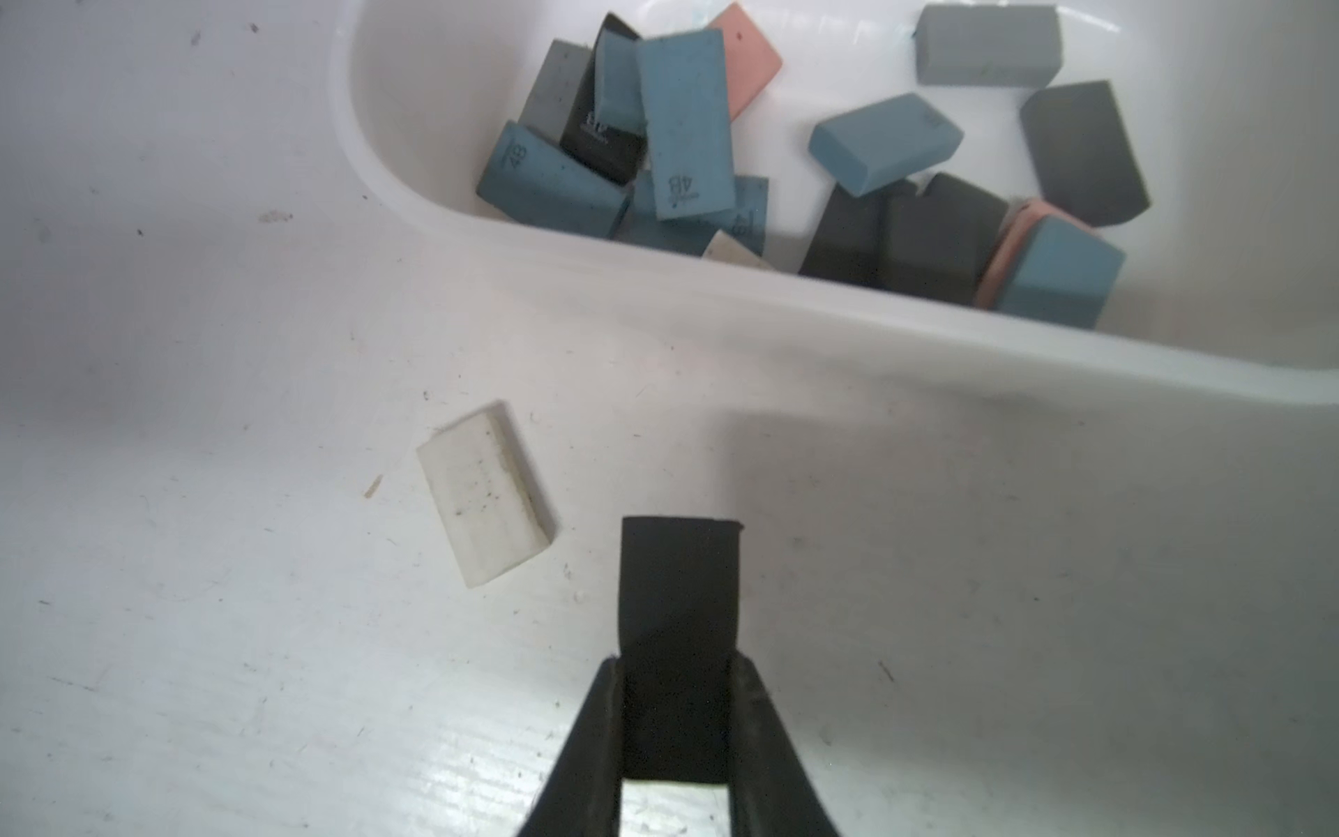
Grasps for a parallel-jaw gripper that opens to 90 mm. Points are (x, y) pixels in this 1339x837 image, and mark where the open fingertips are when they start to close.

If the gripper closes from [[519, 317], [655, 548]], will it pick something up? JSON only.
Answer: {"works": false, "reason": "misses"}

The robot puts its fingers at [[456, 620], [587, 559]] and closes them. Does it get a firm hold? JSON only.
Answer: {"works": false, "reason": "slips"}

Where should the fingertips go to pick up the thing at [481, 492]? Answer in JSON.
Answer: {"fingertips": [[439, 410], [544, 590]]}

